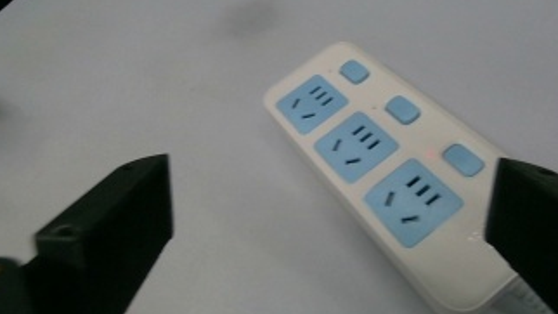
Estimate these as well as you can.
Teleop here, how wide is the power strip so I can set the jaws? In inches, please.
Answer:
about 2.8 inches
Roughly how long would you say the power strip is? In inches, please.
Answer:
about 6.4 inches
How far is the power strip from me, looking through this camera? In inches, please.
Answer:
about 7.3 inches
